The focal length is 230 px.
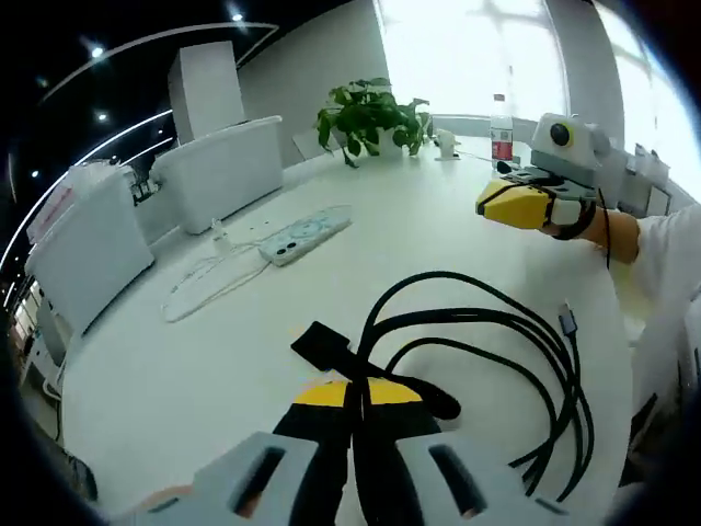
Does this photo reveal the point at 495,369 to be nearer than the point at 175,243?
Yes

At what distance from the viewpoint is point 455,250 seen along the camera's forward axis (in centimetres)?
26.9

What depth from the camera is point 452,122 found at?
1796mm

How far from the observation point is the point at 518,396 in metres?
0.115

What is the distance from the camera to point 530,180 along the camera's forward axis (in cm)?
14.4

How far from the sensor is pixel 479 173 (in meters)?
0.531

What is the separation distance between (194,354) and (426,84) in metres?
2.589

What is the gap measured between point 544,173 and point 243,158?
66.9cm

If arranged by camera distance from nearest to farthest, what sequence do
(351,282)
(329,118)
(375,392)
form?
1. (375,392)
2. (351,282)
3. (329,118)

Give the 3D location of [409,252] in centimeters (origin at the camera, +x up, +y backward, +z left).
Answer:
(1.8, -28.2, -6.2)

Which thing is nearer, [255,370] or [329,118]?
[255,370]

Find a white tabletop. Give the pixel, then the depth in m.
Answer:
(197, 362), 0.185 m

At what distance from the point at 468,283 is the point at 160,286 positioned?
1.716 feet

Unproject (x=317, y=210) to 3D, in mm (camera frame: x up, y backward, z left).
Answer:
(115, -456, 85)

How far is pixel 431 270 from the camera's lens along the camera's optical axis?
24.7 cm

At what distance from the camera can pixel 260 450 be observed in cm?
4.5

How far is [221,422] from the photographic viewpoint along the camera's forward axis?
132 mm

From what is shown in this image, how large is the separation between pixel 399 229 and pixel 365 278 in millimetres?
117

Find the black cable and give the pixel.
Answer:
[505,319]
